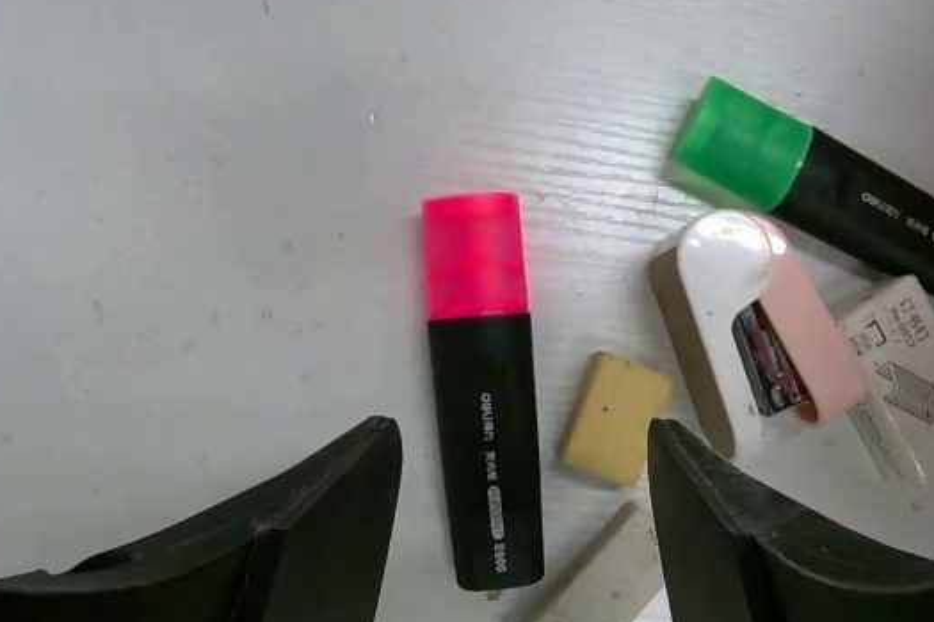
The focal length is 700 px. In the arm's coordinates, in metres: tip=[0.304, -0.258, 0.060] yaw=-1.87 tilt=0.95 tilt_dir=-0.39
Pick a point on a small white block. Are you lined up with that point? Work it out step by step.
Small white block: at (612, 582)
Where the gripper would land if lowered straight down: (511, 425)
Error right in the image ≈ 0.028 m
Error up in the image ≈ -0.044 m
Image right, in the arm's axes = (cos(yaw), sin(yaw)) = (cos(-1.87), sin(-1.87)) = (-0.295, -0.956)
Image up, in the arm's axes = (-sin(yaw), cos(yaw)) = (0.956, -0.295)
Move = error right × image right + error up × image up = 0.028 × (-0.295, -0.956) + (-0.044) × (0.956, -0.295) = (-0.050, -0.014) m
Goal = tip + move = (0.304, -0.258) + (-0.050, -0.014) = (0.254, -0.272) m
Distance to move = √((-0.050)² + (-0.014)²) = 0.052 m
Lined up (within 0.02 m)? 0.052 ≥ 0.02, so no
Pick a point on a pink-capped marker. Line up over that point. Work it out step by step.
Pink-capped marker: at (479, 327)
Where the gripper would land if lowered straight down: (511, 425)
Error right in the image ≈ -0.008 m
Error up in the image ≈ 0.026 m
Image right, in the arm's axes = (cos(yaw), sin(yaw)) = (cos(-1.87), sin(-1.87)) = (-0.295, -0.956)
Image up, in the arm's axes = (-sin(yaw), cos(yaw)) = (0.956, -0.295)
Move = error right × image right + error up × image up = -0.008 × (-0.295, -0.956) + 0.026 × (0.956, -0.295) = (0.027, 0.000) m
Goal = tip + move = (0.304, -0.258) + (0.027, 0.000) = (0.331, -0.258) m
Distance to move = √(0.027² + 0.000²) = 0.027 m
Lined up before the move (within 0.02 m)? 0.027 ≥ 0.02, so no
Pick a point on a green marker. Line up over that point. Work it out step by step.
Green marker: at (744, 146)
Where the gripper would land if lowered straight down: (511, 425)
Error right in the image ≈ 0.064 m
Error up in the image ≈ 0.074 m
Image right, in the arm's axes = (cos(yaw), sin(yaw)) = (cos(-1.87), sin(-1.87)) = (-0.295, -0.956)
Image up, in the arm's axes = (-sin(yaw), cos(yaw)) = (0.956, -0.295)
Move = error right × image right + error up × image up = 0.064 × (-0.295, -0.956) + 0.074 × (0.956, -0.295) = (0.052, -0.083) m
Goal = tip + move = (0.304, -0.258) + (0.052, -0.083) = (0.356, -0.341) m
Distance to move = √(0.052² + (-0.083)²) = 0.098 m
Lined up before the move (within 0.02 m)? 0.098 ≥ 0.02, so no
